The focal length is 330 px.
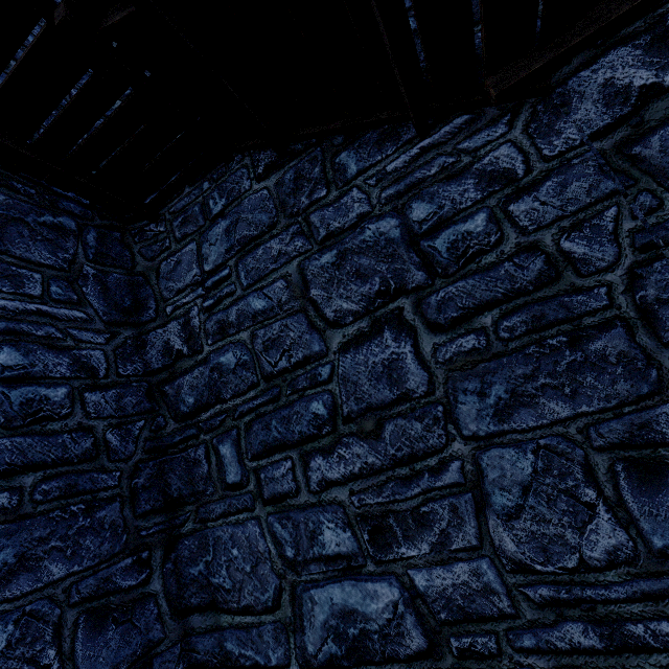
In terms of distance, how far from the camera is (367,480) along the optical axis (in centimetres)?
272

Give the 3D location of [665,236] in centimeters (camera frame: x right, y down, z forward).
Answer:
(208, -61, 210)

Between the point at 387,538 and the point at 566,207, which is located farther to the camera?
the point at 387,538

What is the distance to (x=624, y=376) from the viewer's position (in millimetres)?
2096

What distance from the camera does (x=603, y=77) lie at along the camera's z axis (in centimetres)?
237

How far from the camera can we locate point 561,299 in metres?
2.30

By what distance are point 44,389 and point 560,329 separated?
4338mm

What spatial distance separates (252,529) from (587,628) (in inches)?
101

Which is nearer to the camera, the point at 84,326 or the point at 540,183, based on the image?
the point at 540,183

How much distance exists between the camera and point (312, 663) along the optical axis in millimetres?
2719

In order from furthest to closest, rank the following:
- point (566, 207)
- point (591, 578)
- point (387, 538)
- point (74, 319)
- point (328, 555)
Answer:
point (74, 319)
point (328, 555)
point (387, 538)
point (566, 207)
point (591, 578)

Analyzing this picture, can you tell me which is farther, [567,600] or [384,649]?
[384,649]

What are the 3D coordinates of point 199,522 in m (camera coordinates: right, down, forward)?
(-1.39, 1.93, 3.44)

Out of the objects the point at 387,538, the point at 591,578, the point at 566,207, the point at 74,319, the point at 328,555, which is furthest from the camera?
the point at 74,319

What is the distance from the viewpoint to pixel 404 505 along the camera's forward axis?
2.57 metres

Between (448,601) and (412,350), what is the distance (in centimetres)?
179

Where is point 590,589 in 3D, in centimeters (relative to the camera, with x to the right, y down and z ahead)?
(155, 154, 203)

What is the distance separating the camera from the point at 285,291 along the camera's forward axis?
11.0ft

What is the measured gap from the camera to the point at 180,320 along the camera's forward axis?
3.98 meters

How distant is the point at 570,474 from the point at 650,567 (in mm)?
584

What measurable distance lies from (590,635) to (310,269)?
3.25 m

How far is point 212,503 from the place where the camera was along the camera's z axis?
3.39m

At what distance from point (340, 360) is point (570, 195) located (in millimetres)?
2106
